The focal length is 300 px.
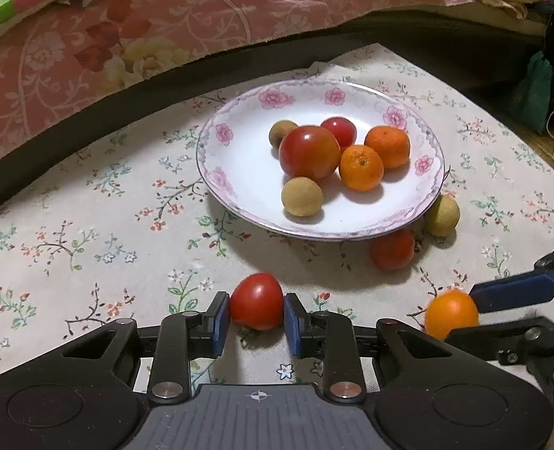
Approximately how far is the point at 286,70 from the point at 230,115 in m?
0.135

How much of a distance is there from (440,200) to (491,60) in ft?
2.381

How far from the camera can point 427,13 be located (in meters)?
0.369

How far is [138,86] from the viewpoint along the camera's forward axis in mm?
254

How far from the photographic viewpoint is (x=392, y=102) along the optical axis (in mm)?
235

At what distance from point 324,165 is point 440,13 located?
465 millimetres

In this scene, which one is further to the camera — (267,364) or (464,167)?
(464,167)

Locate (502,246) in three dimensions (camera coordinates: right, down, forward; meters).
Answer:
(0.170, 0.015, 0.181)

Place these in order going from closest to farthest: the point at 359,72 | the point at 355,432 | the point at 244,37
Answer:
the point at 355,432 → the point at 244,37 → the point at 359,72

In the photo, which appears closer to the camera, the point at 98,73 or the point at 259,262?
the point at 259,262

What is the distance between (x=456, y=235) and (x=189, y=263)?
0.186m

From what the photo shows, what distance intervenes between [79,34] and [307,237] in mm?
269

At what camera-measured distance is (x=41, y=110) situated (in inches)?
8.11

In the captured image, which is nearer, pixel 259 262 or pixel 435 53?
pixel 259 262

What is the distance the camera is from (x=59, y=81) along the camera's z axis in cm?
20.3

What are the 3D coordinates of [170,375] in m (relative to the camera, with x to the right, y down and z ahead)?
(-0.025, 0.036, 0.062)

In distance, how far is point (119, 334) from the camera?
0.080 metres

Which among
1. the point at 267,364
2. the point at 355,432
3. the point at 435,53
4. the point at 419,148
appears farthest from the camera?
the point at 435,53

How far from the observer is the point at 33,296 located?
0.165 m

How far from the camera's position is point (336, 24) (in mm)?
304

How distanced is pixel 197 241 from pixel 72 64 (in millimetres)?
209

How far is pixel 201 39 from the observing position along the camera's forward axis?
0.826ft

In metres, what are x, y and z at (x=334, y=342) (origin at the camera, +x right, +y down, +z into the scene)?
(0.018, 0.036, 0.088)
